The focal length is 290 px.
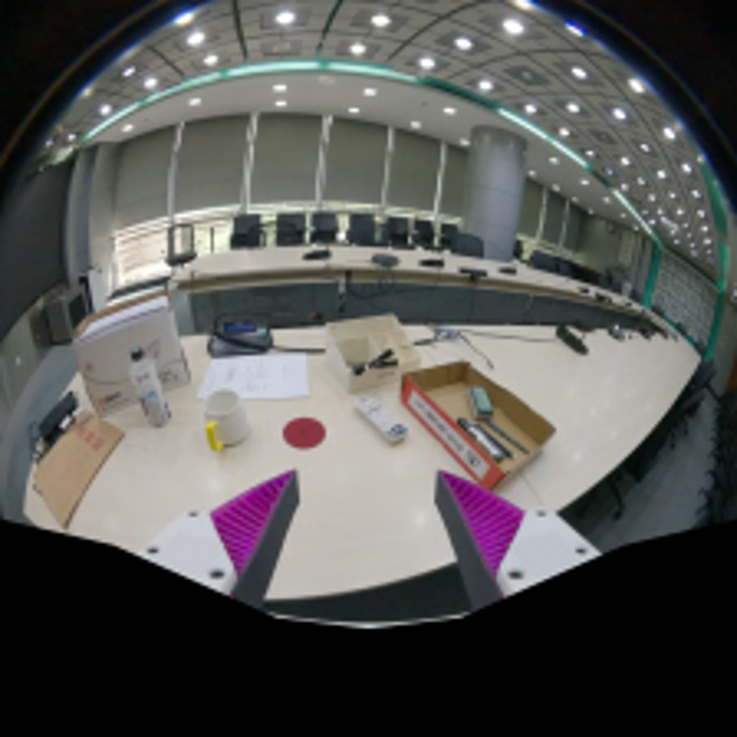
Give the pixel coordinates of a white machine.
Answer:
[133, 347]

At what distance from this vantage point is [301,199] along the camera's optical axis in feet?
14.618

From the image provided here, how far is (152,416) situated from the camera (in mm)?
499

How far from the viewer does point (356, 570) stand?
34.7cm

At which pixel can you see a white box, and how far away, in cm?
[370,347], 78.6 cm

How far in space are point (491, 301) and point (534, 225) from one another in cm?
615.6

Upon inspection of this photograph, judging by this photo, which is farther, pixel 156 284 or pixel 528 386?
pixel 156 284

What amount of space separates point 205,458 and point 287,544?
247 mm

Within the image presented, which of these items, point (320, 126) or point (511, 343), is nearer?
point (511, 343)

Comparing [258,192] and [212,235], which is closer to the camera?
[212,235]

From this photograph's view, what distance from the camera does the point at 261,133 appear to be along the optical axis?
3374mm

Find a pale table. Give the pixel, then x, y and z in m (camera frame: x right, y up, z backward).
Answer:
[363,488], at (-0.012, -0.218, -0.485)

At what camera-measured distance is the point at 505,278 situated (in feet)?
7.471

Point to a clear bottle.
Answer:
(156, 396)

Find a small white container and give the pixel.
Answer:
(225, 426)

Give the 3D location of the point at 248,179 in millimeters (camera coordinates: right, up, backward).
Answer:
(-2081, 3204, -3790)

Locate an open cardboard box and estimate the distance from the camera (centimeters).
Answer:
(482, 419), 66.4 centimeters

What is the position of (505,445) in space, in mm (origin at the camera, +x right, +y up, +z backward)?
(313, -183, -599)

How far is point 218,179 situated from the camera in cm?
354.4

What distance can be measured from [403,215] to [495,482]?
239.29 inches

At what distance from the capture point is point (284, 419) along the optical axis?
614 mm

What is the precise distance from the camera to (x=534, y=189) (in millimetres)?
5794

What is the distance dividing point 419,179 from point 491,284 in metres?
4.334
